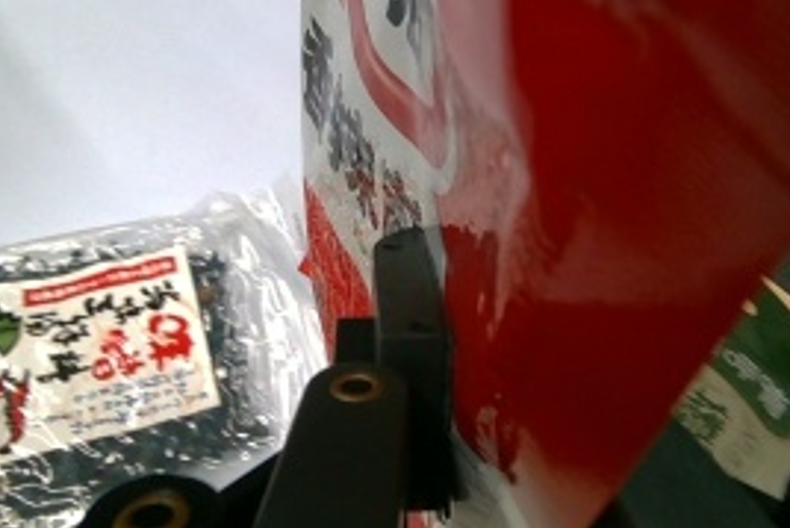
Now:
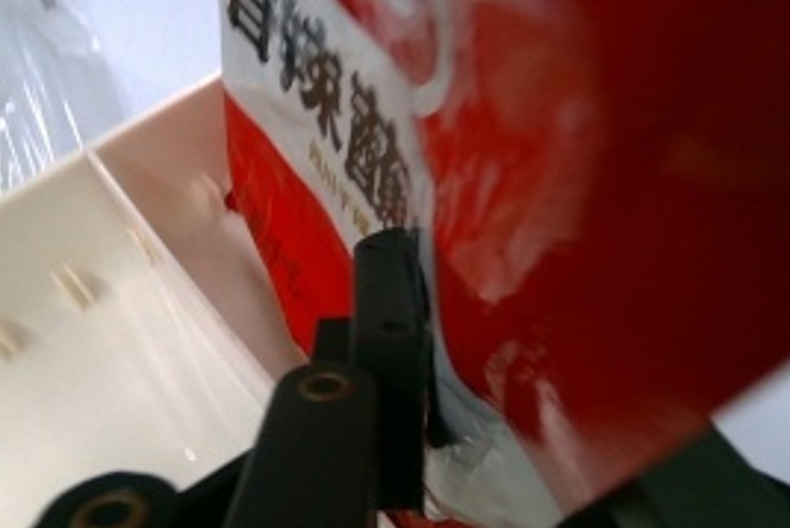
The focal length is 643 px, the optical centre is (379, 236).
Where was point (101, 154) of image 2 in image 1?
hidden
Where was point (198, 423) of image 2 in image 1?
out of view
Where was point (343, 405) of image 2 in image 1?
on the gripper
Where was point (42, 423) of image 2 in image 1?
out of view
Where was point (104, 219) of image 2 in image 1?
hidden
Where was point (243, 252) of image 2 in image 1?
hidden
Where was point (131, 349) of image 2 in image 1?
out of view
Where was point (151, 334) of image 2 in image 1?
out of view
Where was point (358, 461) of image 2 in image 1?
on the gripper
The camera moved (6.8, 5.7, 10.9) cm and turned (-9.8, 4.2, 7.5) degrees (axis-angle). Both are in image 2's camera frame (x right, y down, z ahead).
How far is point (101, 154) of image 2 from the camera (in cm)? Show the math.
Match in image 1: hidden, so can't triangulate
Estimated depth ≈ 17.1 cm
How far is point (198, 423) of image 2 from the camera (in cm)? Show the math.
Match in image 1: out of view, so can't triangulate
Estimated depth ≈ 18.5 cm
